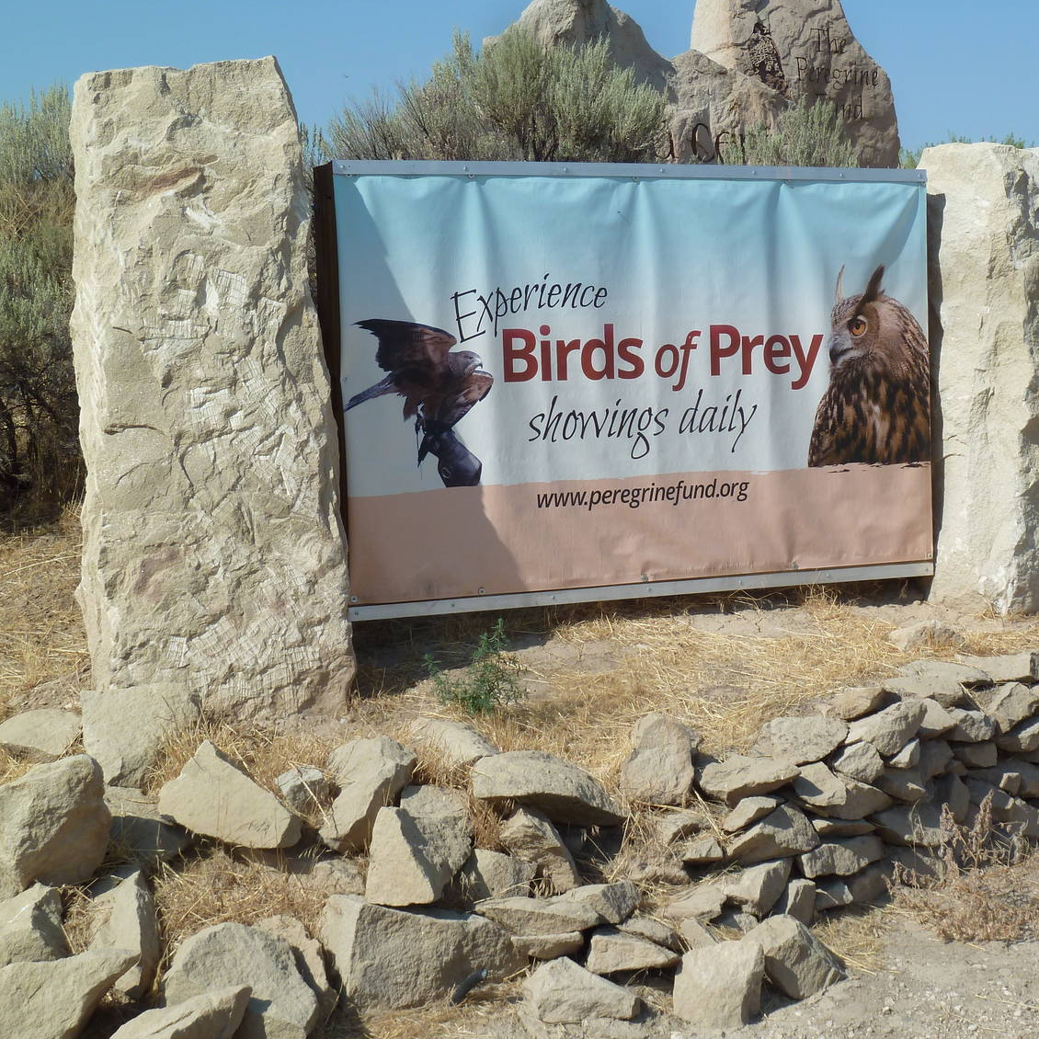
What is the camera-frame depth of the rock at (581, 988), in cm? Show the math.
Edges: (525, 1001), (636, 997)
Actual size across the line of sight ≈ 26.0 cm
Size in pixels = √((636 − 525)² + (1001 − 997)²) = 111 px
Focal length ≈ 2340 px
Depth = focal length × actual size ÷ size in pixels = 2340 × 26.0 ÷ 111 = 548.1 cm
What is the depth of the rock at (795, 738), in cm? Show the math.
Edges: (755, 743), (846, 736)
Actual size across the line of sight ≈ 26.5 cm
Size in pixels = √((846 − 755)² + (743 − 736)²) = 91 px
Depth = focal length × actual size ÷ size in pixels = 2340 × 26.5 ÷ 91 = 681.4 cm
